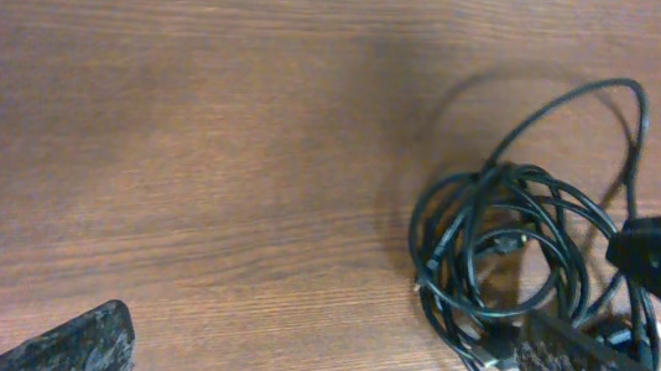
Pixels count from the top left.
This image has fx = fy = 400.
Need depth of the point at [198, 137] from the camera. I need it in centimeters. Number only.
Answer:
26.6
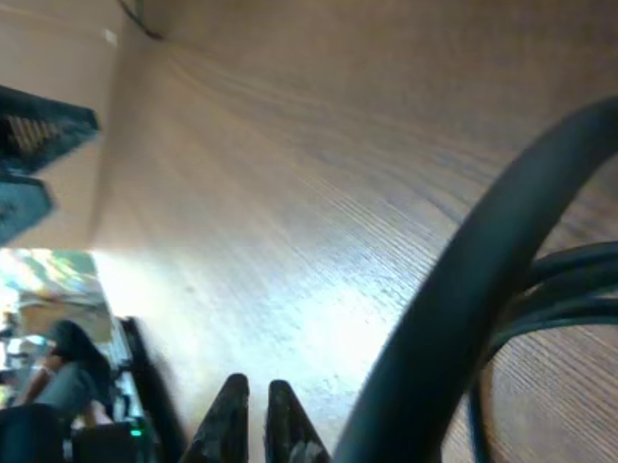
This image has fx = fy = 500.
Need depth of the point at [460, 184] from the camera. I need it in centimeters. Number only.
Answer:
22.8
